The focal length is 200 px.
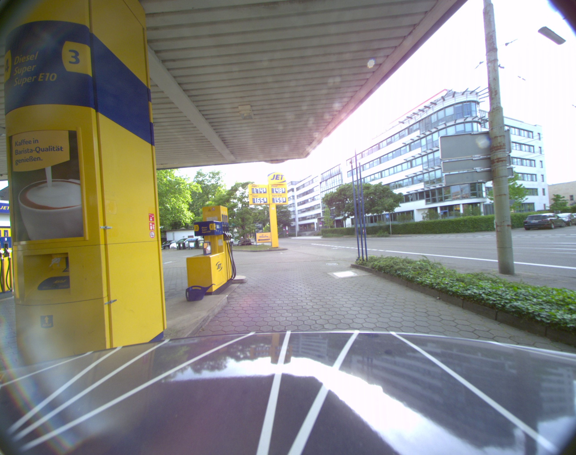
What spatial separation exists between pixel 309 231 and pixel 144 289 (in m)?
65.0

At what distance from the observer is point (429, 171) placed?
34.6 m

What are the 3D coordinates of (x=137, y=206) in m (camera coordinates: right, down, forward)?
(-1.85, -0.29, 2.47)

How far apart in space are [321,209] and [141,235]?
6591 cm

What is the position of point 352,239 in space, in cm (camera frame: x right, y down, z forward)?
(914, 142, 2931)

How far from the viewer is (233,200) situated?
87.9ft

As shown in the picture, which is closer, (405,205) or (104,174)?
(104,174)

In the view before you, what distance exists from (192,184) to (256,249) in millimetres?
26512

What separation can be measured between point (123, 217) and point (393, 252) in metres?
14.8

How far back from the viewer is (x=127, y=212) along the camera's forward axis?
2329mm

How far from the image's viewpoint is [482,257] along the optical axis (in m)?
9.65

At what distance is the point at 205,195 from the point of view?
190ft

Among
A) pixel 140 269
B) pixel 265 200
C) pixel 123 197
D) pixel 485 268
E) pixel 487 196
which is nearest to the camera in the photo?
pixel 123 197

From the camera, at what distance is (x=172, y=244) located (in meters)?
28.7

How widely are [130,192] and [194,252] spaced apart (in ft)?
75.9

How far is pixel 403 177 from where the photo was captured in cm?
3885

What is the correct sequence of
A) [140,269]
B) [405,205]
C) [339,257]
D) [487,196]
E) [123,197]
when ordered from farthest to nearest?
1. [405,205]
2. [487,196]
3. [339,257]
4. [140,269]
5. [123,197]

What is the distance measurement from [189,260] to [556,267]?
19406mm

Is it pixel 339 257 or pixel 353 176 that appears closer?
pixel 353 176

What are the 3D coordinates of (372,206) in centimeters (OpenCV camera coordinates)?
(1293, -364, 3128)

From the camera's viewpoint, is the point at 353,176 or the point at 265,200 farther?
the point at 265,200

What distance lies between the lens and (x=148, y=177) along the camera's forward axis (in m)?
2.71

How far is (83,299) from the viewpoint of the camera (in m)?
1.79
